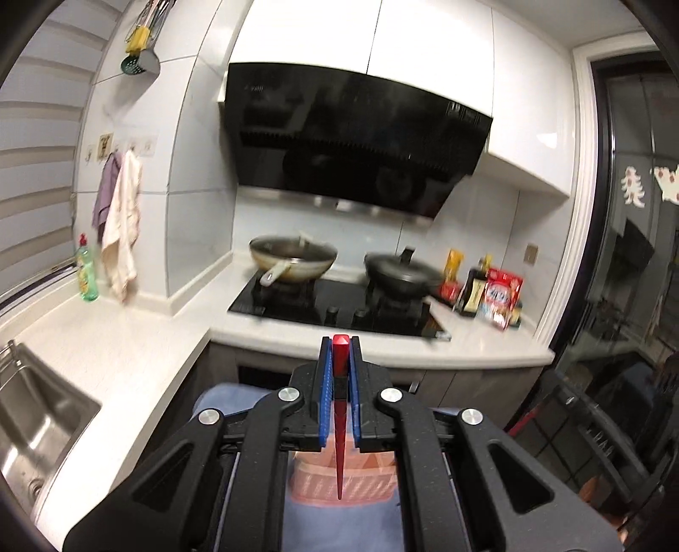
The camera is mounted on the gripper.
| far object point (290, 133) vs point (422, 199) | point (422, 199) |
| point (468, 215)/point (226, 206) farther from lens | point (468, 215) |
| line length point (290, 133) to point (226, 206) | 17.8 inches |
